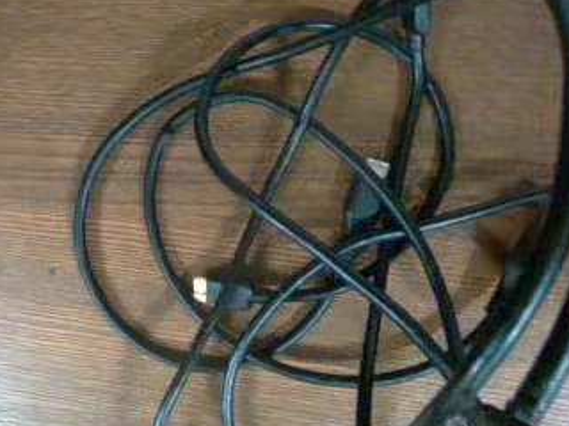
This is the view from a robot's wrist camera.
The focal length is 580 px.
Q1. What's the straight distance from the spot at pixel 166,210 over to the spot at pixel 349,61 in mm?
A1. 106

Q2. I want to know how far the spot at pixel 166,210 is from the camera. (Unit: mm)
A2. 267

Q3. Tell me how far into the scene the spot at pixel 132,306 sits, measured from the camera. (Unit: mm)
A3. 269

